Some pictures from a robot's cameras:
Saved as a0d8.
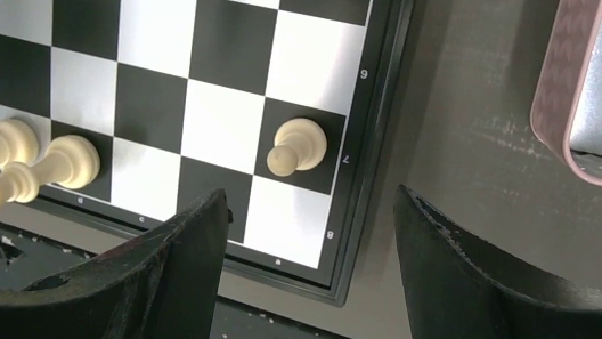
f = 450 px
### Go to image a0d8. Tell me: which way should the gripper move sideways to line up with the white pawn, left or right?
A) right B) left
B

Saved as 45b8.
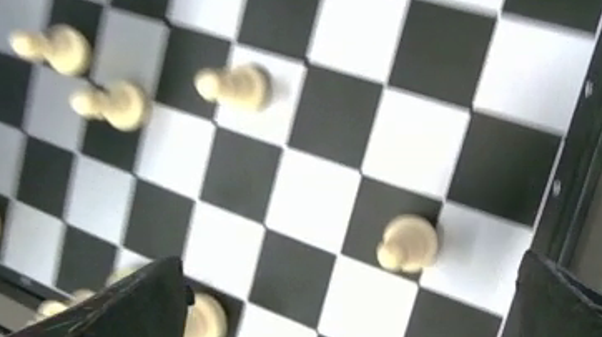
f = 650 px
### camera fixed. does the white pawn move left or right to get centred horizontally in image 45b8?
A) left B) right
B

